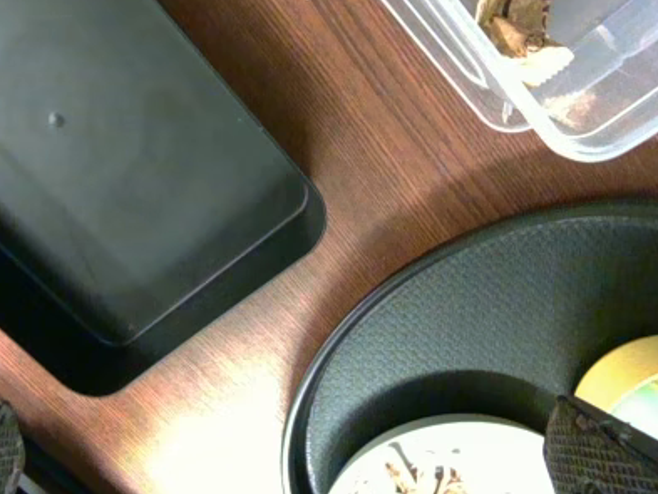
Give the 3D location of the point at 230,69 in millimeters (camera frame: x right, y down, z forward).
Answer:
(-52, -93, 279)

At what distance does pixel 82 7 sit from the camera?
26.5 cm

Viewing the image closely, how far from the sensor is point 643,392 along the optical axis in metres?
0.327

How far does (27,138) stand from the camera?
28.9cm

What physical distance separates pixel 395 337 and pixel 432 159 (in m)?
0.111

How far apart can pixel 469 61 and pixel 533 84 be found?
0.040m

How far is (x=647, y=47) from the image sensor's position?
277 millimetres

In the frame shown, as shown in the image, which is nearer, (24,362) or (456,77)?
(456,77)

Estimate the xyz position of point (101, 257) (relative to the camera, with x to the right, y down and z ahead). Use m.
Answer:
(-0.137, 0.006, 0.317)

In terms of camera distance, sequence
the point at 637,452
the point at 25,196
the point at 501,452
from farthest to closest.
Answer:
the point at 501,452 → the point at 25,196 → the point at 637,452

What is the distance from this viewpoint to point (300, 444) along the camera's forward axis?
1.206ft

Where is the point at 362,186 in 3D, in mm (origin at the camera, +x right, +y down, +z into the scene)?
(18, -34, 305)

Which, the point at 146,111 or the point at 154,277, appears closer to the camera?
the point at 146,111

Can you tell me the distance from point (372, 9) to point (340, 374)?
21.5 cm

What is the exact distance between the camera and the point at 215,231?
313 mm

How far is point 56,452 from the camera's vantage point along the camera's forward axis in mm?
374

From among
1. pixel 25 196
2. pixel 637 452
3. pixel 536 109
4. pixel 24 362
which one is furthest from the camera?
pixel 24 362

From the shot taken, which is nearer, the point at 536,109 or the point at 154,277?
the point at 536,109

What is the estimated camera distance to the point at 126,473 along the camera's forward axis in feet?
1.251

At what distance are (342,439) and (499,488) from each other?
0.364 feet

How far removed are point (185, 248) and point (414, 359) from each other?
157 mm

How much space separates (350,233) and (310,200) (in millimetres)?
31

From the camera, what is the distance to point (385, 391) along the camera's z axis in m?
0.355
